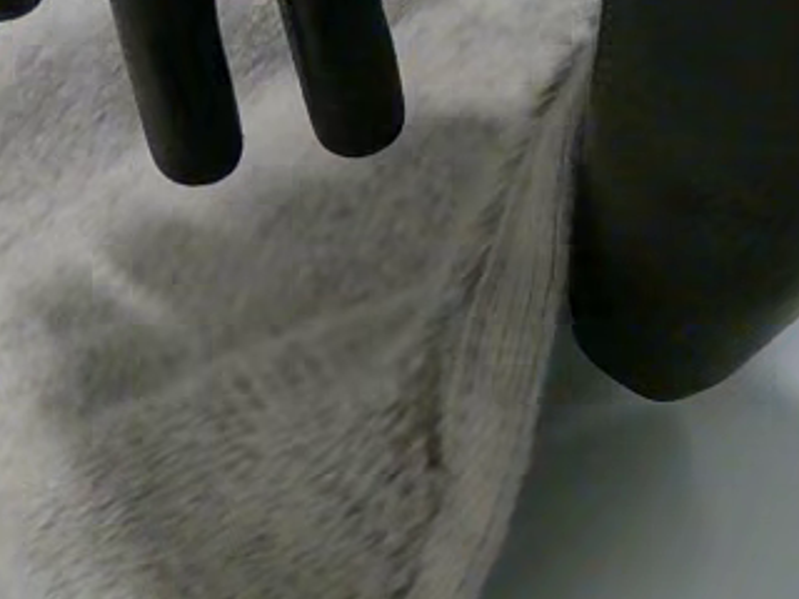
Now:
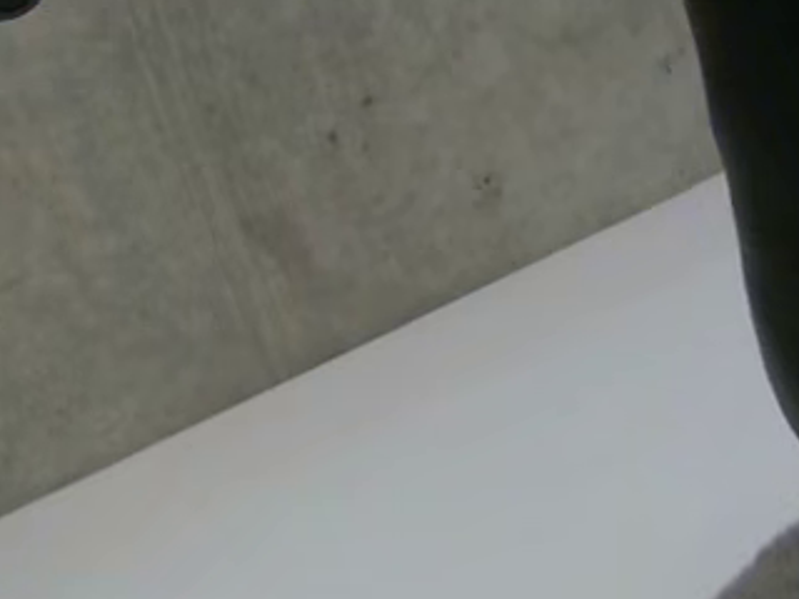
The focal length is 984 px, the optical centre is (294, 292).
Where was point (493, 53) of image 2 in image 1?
out of view
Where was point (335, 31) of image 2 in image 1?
out of view
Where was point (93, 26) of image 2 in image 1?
out of view
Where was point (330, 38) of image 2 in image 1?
out of view
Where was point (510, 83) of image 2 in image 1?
out of view
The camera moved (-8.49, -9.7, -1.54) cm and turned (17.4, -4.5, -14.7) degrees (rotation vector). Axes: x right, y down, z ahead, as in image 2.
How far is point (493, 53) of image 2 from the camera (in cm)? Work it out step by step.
Same point in image 1: out of view, so can't triangulate
Depth ~ 76.6 cm
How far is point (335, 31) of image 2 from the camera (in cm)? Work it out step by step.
Same point in image 1: out of view, so can't triangulate
Depth ~ 71.7 cm
